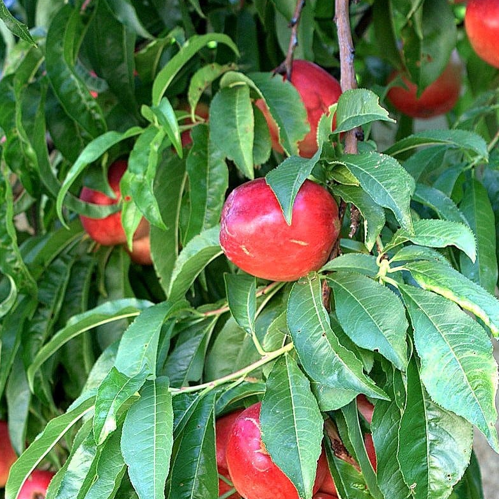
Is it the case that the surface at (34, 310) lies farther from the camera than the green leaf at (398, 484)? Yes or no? Yes.
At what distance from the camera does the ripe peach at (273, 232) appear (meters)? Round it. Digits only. 0.71
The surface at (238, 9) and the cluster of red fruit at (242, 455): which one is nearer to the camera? cluster of red fruit at (242, 455)
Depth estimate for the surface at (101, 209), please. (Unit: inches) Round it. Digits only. 36
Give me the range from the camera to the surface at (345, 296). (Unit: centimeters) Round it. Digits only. 70
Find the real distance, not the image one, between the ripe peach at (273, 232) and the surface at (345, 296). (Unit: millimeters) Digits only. 51
